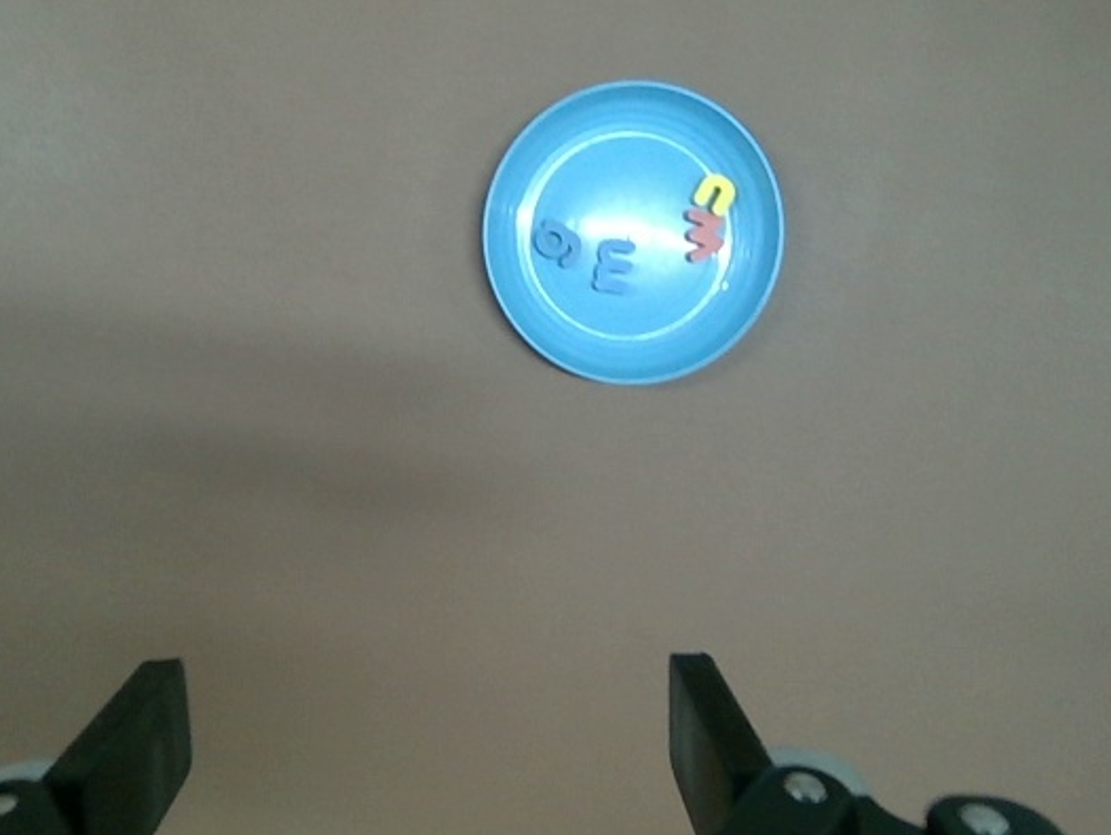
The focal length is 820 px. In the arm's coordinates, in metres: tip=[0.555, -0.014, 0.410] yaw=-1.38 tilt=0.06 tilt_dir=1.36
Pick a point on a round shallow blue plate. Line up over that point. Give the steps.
Round shallow blue plate: at (632, 212)
Going straight down, the gripper lands at: (496, 400)
Gap right in the image ~ 0.093 m
Gap up in the image ~ 0.128 m
Image right, in the arm's axes = (cos(yaw), sin(yaw)) = (cos(-1.38), sin(-1.38)) = (0.190, -0.982)
Image up, in the arm's axes = (-sin(yaw), cos(yaw)) = (0.982, 0.190)
Move = gap right * image right + gap up * image up = 0.093 * (0.190, -0.982) + 0.128 * (0.982, 0.190) = (0.143, -0.067) m
Goal = tip + move = (0.555, -0.014) + (0.143, -0.067) = (0.698, -0.081) m
Length of the move = sqrt(0.143**2 + (-0.067)**2) = 0.158 m
Lined up already (within 0.02 m)? 0.158 >= 0.02, so no
